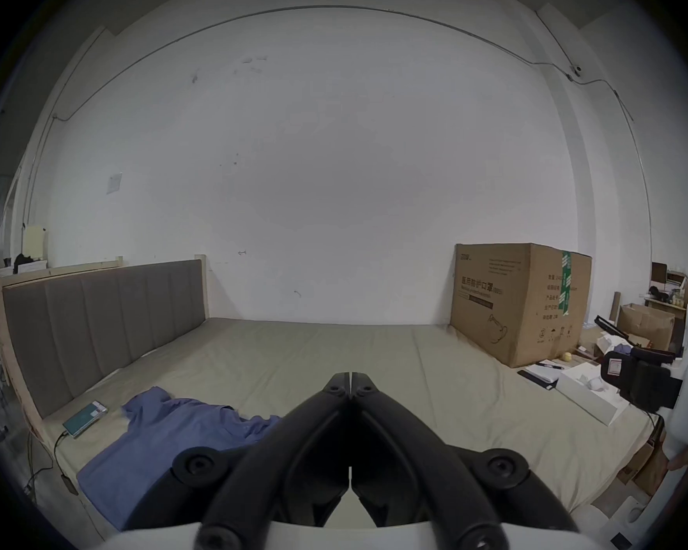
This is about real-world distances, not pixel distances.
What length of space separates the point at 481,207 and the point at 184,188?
6.220ft

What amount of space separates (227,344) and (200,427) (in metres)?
0.53

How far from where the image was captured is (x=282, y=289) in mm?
1214

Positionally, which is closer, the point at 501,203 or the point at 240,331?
the point at 240,331

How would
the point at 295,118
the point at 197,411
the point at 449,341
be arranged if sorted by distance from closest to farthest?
the point at 197,411
the point at 449,341
the point at 295,118

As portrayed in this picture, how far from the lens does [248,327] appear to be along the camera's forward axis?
1087 mm

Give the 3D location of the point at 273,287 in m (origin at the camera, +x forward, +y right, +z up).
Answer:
(1.212, -0.396, -0.068)

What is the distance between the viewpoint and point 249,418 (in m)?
0.43

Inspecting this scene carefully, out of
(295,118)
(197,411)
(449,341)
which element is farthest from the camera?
(295,118)

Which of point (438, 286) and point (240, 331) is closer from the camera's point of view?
point (240, 331)

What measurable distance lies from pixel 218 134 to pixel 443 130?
1.43m

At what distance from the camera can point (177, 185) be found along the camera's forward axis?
1135mm

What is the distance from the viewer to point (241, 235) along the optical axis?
117.8 centimetres

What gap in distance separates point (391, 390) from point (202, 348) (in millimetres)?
752

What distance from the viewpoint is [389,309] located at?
123.0 cm

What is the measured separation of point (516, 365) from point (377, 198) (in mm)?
1063

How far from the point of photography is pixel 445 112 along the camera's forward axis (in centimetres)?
108.8

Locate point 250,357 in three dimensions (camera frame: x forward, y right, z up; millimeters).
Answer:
(758, -357, -311)

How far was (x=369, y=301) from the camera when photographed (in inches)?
48.21

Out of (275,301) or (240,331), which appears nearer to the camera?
(240,331)

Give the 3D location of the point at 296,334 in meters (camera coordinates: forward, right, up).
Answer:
(1.041, -0.233, -0.287)

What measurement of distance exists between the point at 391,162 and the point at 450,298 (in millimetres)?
875

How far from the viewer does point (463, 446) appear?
1.117 feet
